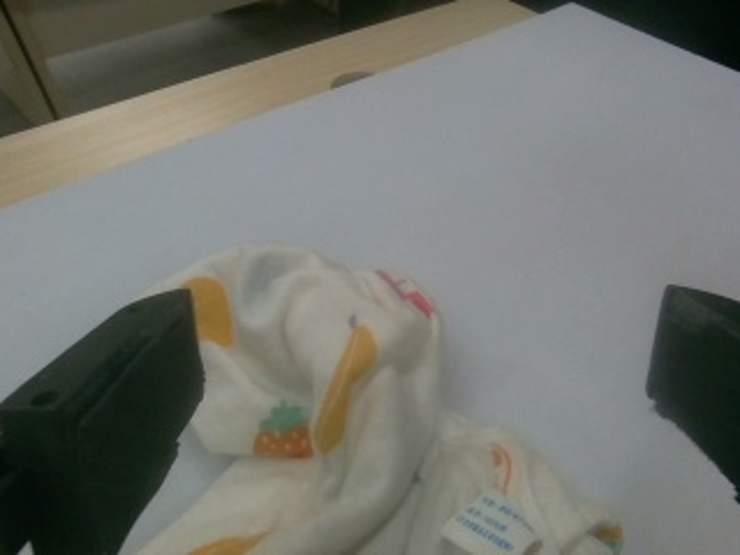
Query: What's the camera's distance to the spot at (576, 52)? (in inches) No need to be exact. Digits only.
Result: 16
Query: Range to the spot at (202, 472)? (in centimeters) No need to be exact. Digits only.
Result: 18
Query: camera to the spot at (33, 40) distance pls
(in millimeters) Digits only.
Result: 1148
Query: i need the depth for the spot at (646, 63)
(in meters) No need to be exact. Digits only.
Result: 0.40
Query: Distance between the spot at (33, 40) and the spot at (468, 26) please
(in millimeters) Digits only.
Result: 1140
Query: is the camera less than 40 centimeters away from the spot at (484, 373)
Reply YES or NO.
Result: YES
